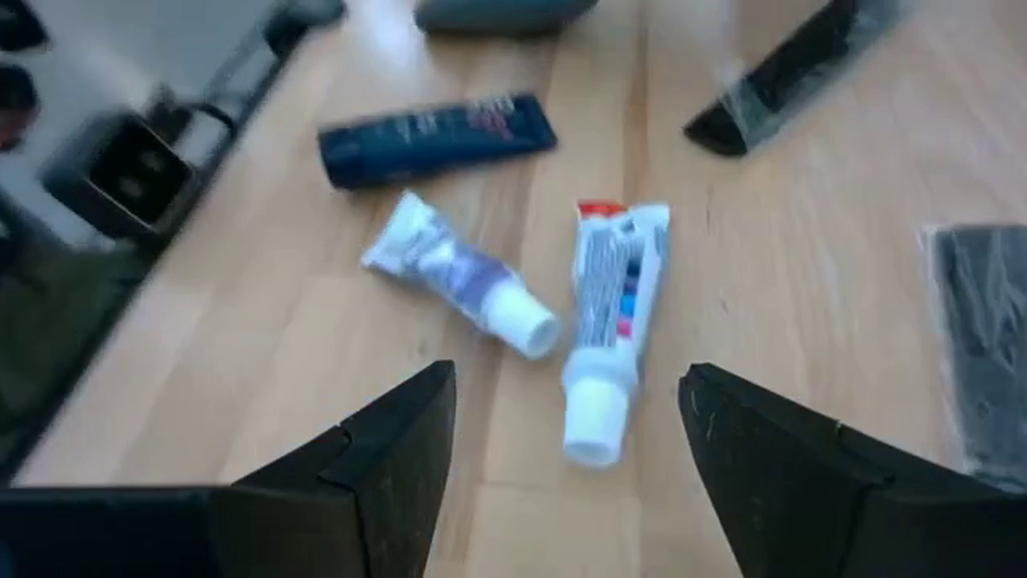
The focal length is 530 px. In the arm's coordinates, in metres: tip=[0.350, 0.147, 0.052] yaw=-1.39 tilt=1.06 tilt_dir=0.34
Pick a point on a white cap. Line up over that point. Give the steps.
White cap: at (597, 398)
Spot straight below the gripper: (598, 458)
Gap right in the image ≈ 0.002 m
Gap up in the image ≈ 0.014 m
Image right, in the arm's axes = (cos(yaw), sin(yaw)) = (cos(-1.39), sin(-1.39)) = (0.180, -0.984)
Image up, in the arm's axes = (-sin(yaw), cos(yaw)) = (0.984, 0.180)
Move = gap right × image right + gap up × image up = 0.002 × (0.180, -0.984) + 0.014 × (0.984, 0.180) = (0.014, 0.001) m
New position = tip + move = (0.350, 0.147) + (0.014, 0.001) = (0.364, 0.148) m
Distance to move = √(0.014² + 0.001²) = 0.014 m
Already lined up (within 0.02 m)? 0.014 < 0.02, so yes
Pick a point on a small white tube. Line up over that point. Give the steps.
Small white tube: at (621, 233)
Spot straight below the gripper: (598, 458)
Gap right in the image ≈ 0.016 m
Gap up in the image ≈ 0.077 m
Image right, in the arm's axes = (cos(yaw), sin(yaw)) = (cos(-1.39), sin(-1.39)) = (0.180, -0.984)
Image up, in the arm's axes = (-sin(yaw), cos(yaw)) = (0.984, 0.180)
Move = gap right × image right + gap up × image up = 0.016 × (0.180, -0.984) + 0.077 × (0.984, 0.180) = (0.079, -0.002) m
New position = tip + move = (0.350, 0.147) + (0.079, -0.002) = (0.429, 0.145) m
Distance to move = √(0.079² + (-0.002)²) = 0.079 m
Already lined up (within 0.02 m)? 0.079 ≥ 0.02, so no
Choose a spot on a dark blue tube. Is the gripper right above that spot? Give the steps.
Dark blue tube: at (379, 151)
Spot straight below the gripper: (598, 458)
Gap right in the image ≈ -0.078 m
Gap up in the image ≈ 0.132 m
Image right, in the arm's axes = (cos(yaw), sin(yaw)) = (cos(-1.39), sin(-1.39)) = (0.180, -0.984)
Image up, in the arm's axes = (-sin(yaw), cos(yaw)) = (0.984, 0.180)
Move = gap right × image right + gap up × image up = -0.078 × (0.180, -0.984) + 0.132 × (0.984, 0.180) = (0.116, 0.101) m
New position = tip + move = (0.350, 0.147) + (0.116, 0.101) = (0.466, 0.248) m
Distance to move = √(0.116² + 0.101²) = 0.154 m
Lined up (within 0.02 m)? 0.154 ≥ 0.02, so no
